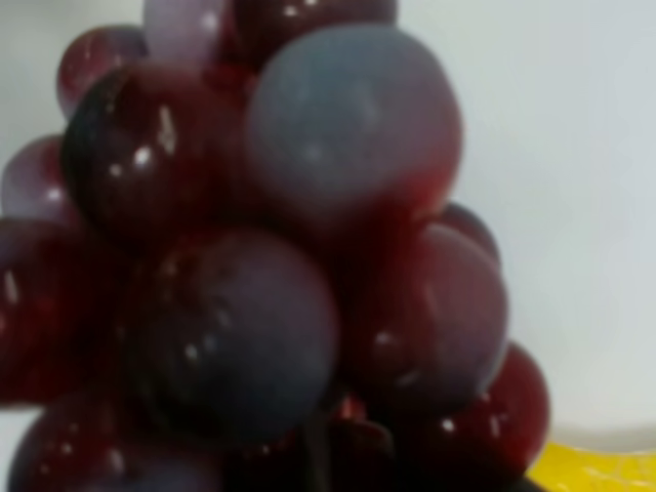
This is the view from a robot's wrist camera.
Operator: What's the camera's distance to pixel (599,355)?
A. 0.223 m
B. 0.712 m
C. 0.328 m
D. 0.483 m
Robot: C.
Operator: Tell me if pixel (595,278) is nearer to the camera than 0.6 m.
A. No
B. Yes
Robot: B.
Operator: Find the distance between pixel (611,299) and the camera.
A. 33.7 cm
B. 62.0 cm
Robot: A.
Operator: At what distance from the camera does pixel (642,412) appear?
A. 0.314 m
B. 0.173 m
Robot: A.
